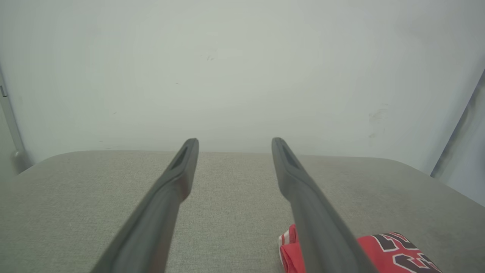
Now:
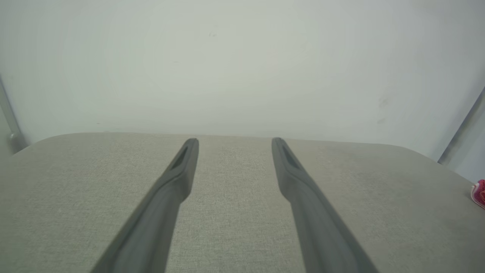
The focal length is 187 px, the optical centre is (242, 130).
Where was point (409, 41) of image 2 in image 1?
[393, 61]
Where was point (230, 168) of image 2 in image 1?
[227, 183]
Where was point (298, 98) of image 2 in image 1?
[292, 115]
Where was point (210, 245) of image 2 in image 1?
[209, 254]
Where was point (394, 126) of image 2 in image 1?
[385, 139]
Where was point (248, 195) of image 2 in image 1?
[244, 209]
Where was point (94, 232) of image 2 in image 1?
[102, 244]
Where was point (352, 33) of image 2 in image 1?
[339, 56]
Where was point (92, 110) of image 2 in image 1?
[95, 128]
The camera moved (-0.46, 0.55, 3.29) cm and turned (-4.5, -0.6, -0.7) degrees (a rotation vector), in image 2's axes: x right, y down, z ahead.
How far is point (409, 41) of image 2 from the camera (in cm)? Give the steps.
In image 1: (393, 61)
Lens distortion: too large to triangulate
Estimated depth ~ 68.0 cm
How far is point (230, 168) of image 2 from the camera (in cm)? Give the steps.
In image 1: (227, 183)
Lens distortion: small
Without the rotation = (227, 183) rotated by (4.5, 0.6, 0.7) degrees = (229, 167)
Disparity in x = 229 - 230 = -1 px, too small to triangulate
Estimated depth ~ 36.3 cm
